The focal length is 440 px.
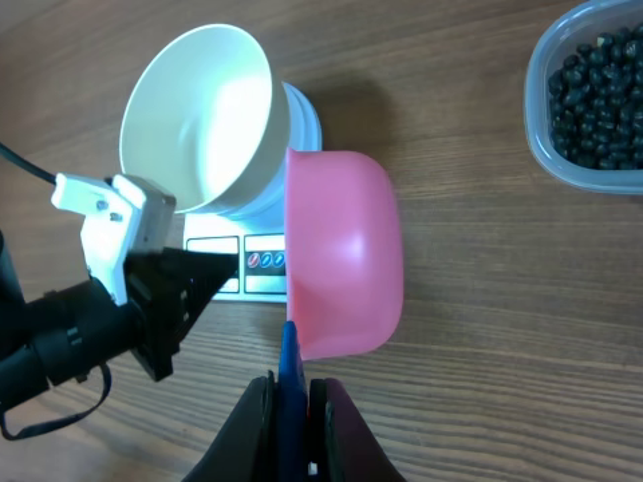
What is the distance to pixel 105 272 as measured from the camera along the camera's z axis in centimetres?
26.3

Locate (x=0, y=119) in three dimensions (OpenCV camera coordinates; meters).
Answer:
(-0.556, -0.210, 0.716)

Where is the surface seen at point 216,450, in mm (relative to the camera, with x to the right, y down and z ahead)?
(-15, 30, 62)

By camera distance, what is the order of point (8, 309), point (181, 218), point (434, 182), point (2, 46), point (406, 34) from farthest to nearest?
point (2, 46) > point (181, 218) > point (406, 34) > point (434, 182) > point (8, 309)

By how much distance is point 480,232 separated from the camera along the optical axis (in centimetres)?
34.1

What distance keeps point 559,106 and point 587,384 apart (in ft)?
0.602

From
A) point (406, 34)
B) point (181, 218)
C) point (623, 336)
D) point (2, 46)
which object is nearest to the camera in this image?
point (623, 336)

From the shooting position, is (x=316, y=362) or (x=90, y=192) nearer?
(x=90, y=192)

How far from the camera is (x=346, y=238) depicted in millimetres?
117

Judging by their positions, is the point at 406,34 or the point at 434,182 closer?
the point at 434,182

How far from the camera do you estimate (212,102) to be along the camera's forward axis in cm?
42.6

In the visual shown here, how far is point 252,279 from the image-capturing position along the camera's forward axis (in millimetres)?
407

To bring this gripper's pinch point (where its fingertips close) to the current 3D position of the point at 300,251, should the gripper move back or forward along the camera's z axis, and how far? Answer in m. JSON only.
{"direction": "forward", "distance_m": 0.019}

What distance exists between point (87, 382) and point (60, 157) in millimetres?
328

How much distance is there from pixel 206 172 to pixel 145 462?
316 millimetres

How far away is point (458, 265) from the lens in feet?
1.130

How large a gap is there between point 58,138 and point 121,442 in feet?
1.454

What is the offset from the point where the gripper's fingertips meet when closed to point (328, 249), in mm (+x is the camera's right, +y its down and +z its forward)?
(7, -32, 21)

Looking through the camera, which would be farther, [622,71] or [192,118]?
[192,118]

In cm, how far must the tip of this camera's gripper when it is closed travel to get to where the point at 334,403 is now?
1.8

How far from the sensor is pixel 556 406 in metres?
0.301

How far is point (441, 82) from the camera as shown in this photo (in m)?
0.376

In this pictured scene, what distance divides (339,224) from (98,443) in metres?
0.515

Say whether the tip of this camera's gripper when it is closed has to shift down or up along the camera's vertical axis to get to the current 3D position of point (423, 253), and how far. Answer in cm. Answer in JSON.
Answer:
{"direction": "up", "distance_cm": 2.4}

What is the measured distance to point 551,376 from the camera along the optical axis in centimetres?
30.5

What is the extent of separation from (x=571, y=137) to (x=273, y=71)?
0.695ft

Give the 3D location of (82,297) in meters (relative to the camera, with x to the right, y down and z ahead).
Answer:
(-0.151, 0.036, 0.264)
